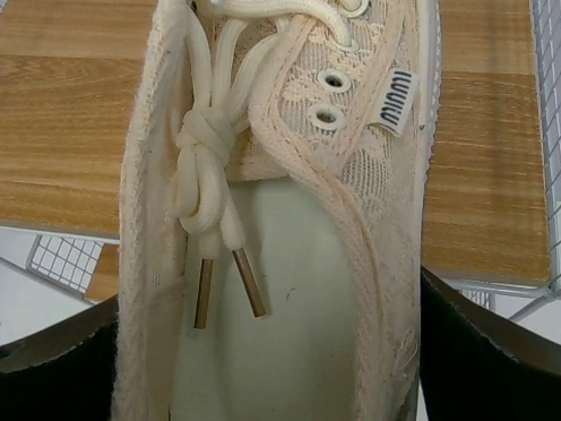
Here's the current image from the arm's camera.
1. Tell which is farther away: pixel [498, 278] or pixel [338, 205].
Pixel [498, 278] lies farther out.
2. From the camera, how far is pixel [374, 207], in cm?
9.5 centimetres from the camera.
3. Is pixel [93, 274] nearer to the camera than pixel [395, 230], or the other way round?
That's pixel [395, 230].
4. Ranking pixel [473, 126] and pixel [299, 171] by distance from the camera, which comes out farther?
Pixel [473, 126] is the more distant one.
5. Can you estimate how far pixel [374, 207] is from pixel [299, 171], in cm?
It's about 1.8 centimetres.
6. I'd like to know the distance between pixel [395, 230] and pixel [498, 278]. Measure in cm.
They're about 8.3 centimetres apart.
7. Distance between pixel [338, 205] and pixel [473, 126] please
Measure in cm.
I get 11.9 centimetres.
